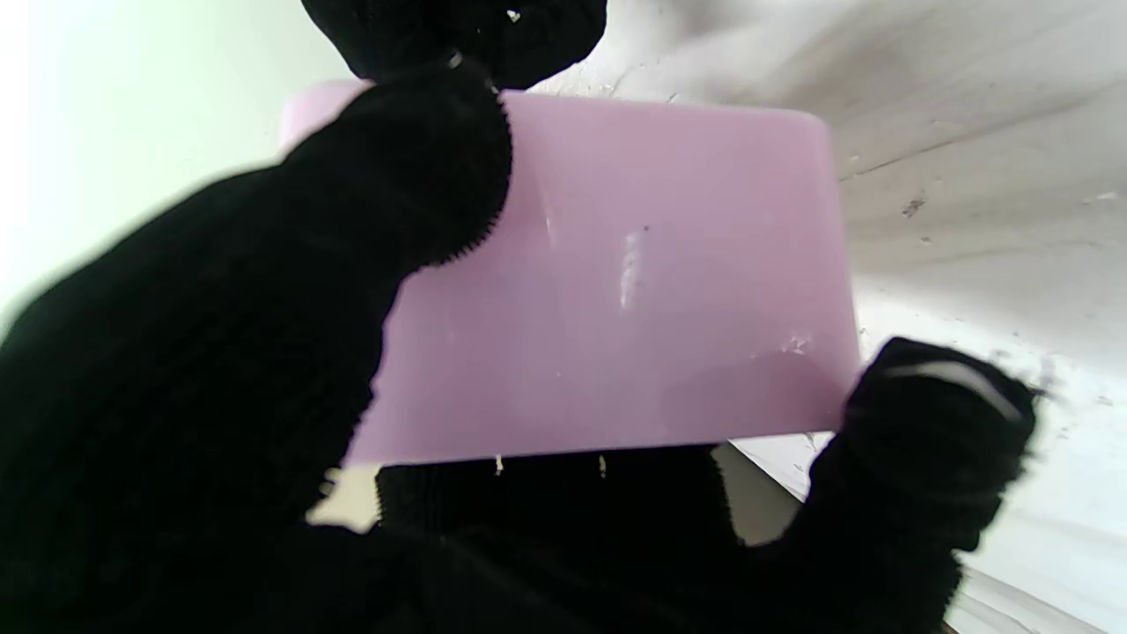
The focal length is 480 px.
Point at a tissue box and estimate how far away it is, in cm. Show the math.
Position in the image: (616, 291)
Endpoints: (580, 98), (606, 449)
Apparent size = √((606 − 580)² + (449 − 98)²) = 352 px
True size ≈ 7.0 cm
Distance from the camera = focal length × true size / apparent size = 480 × 7.0 / 352 = 9.5 cm
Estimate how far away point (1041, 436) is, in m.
0.184
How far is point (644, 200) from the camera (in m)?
0.096
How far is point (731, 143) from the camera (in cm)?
10.1
